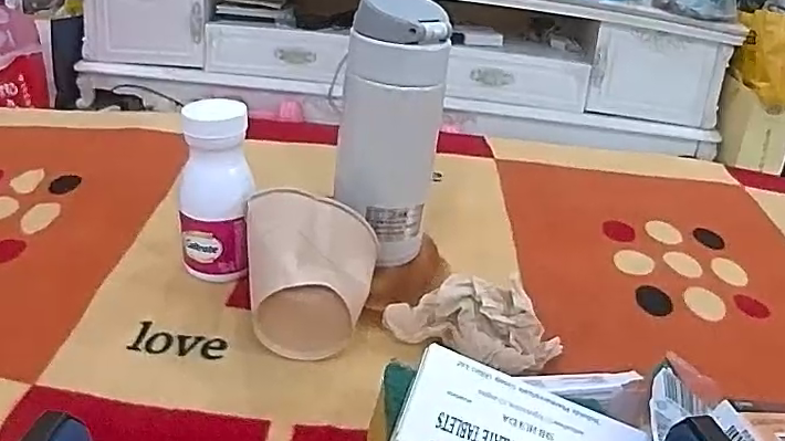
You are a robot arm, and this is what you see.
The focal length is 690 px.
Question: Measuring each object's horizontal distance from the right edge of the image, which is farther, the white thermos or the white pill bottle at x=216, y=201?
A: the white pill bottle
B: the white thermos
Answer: A

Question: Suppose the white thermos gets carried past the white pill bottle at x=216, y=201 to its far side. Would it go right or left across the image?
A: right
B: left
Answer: B

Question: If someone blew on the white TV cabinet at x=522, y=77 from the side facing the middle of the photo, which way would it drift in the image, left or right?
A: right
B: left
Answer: A

